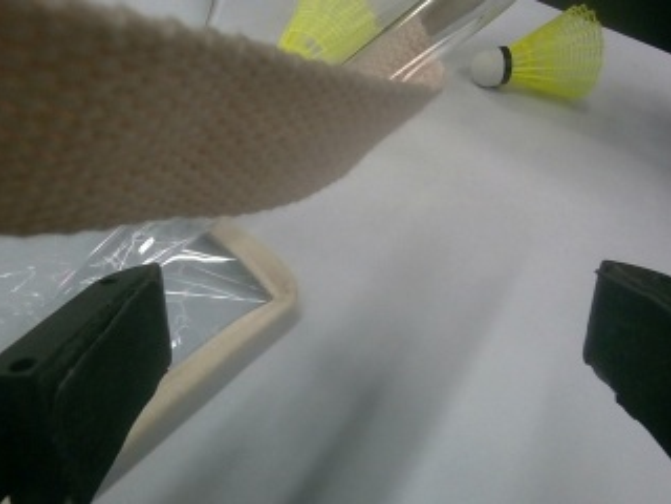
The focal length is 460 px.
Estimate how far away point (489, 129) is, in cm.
29.3
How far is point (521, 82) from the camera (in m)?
0.334
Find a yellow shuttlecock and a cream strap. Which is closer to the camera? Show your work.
Yellow shuttlecock: pixel (552, 61), depth: about 31.7 cm
Cream strap: pixel (84, 116), depth: about 3.4 cm
Compare the depths: 3.4 < 31.7
Answer: cream strap
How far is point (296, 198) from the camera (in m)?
0.073
